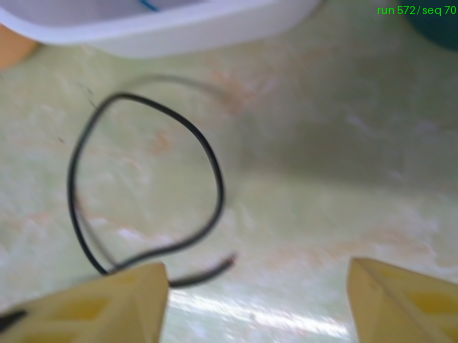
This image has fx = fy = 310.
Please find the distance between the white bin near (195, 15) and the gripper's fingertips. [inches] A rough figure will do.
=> 3 inches
